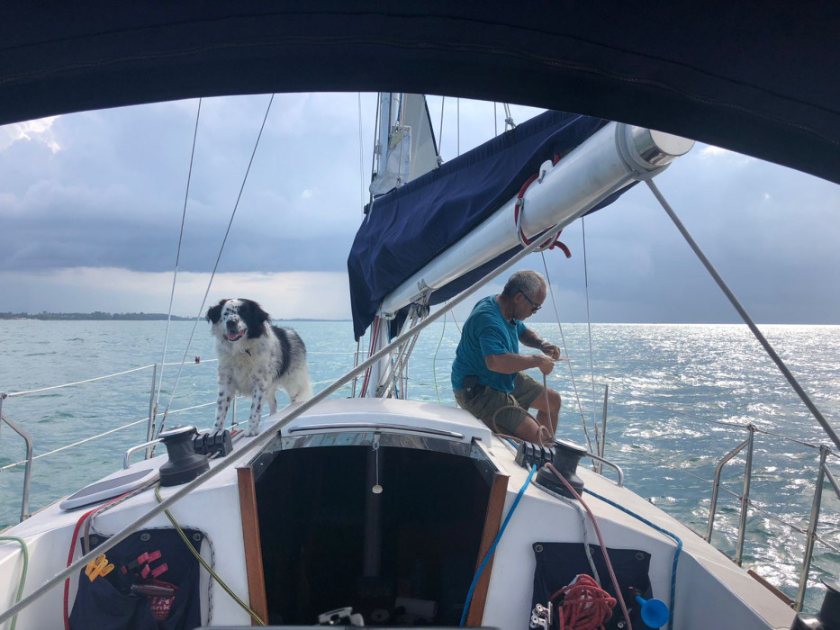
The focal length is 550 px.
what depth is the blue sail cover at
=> 7.8 ft.
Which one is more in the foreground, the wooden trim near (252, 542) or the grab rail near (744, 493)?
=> The wooden trim.
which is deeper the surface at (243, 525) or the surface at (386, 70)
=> The surface at (243, 525).
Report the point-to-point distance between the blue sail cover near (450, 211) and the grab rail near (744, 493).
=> 6.1 ft.
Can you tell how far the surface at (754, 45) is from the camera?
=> 3.0 ft.
